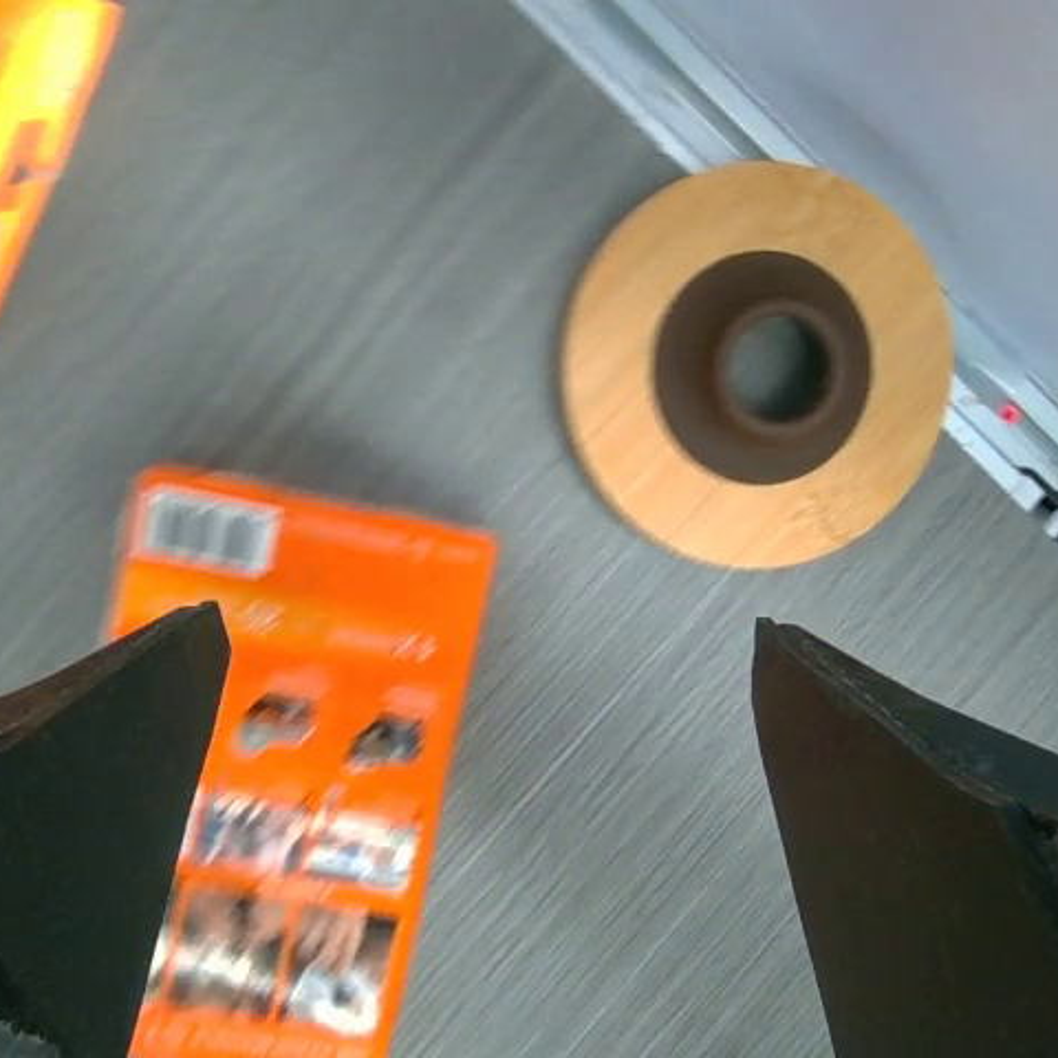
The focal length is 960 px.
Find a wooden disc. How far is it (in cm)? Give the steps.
Location: (759, 241)
Opposite edges: (757, 162), (757, 567)
Apparent size = 567 − 162 = 405 px
Real size ≈ 12.0 cm
Distance from the camera = focal length × real size / apparent size = 960 × 12.0 / 405 = 28.4 cm
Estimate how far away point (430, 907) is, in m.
0.308
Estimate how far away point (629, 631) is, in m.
0.304
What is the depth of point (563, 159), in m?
0.284
